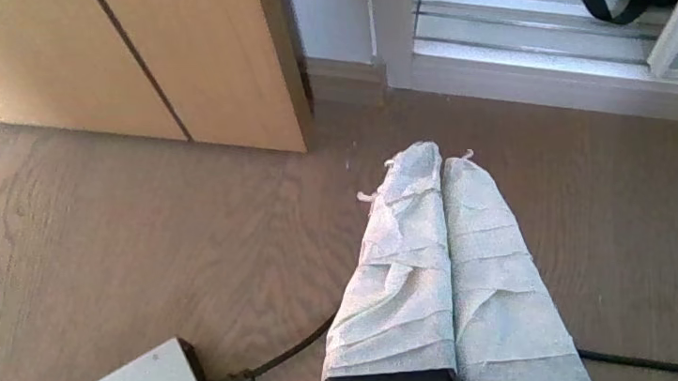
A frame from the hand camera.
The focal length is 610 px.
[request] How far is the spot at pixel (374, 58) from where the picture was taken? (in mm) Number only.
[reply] 795
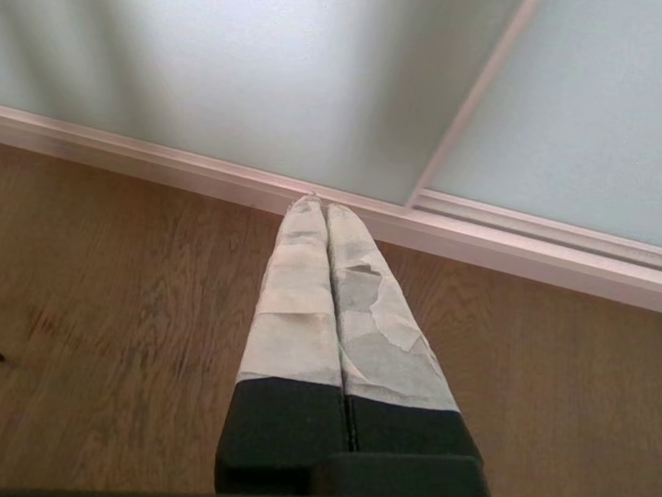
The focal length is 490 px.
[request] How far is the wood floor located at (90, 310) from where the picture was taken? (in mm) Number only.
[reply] 687
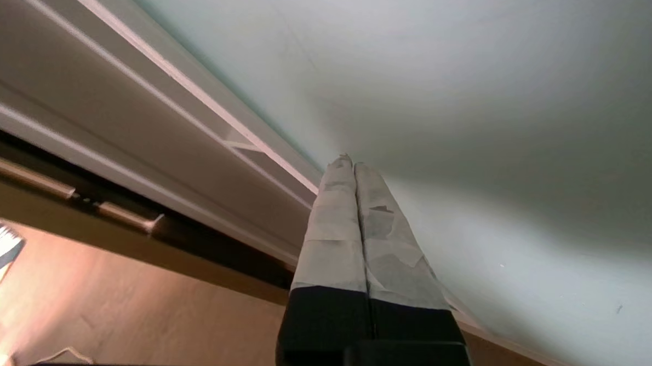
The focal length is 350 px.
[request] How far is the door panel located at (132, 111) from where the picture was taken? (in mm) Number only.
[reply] 470
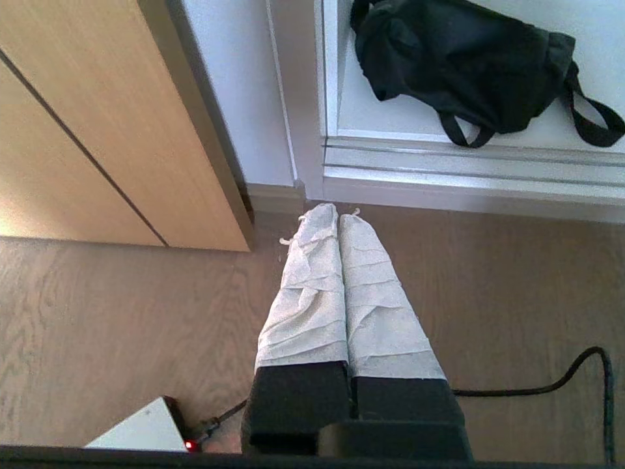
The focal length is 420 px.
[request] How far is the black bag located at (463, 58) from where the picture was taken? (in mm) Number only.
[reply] 761
